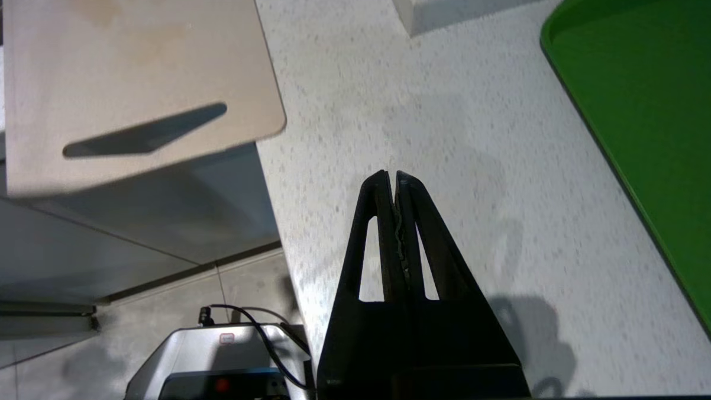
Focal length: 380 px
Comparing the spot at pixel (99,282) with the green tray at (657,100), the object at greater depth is the spot at pixel (99,282).
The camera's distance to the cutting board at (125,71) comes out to 37 cm.
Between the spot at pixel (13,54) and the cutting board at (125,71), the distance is 12 cm.
